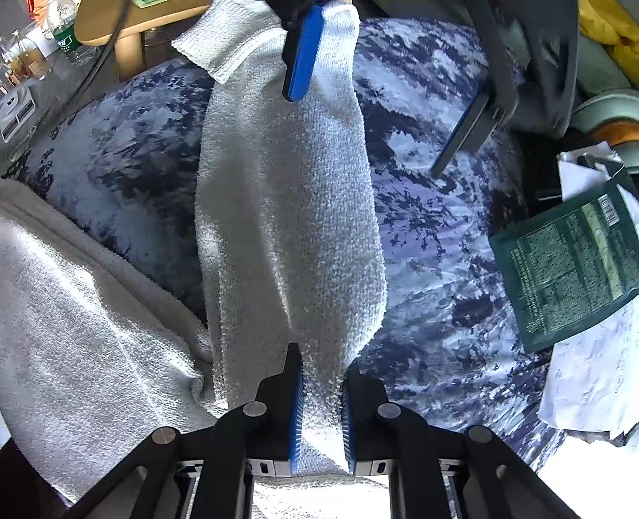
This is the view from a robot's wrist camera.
Q1. Would you say the point at (175, 302) or the point at (490, 424) is farther from the camera?
A1. point at (490, 424)

Q2. How far does the point at (496, 391) lie from the point of view of this shot, in cm? Just the number.
A2. 22.7

Q3. I'd like the distance from the camera to the point at (465, 303). (Unit: cm) Just the number.
A3. 22.7

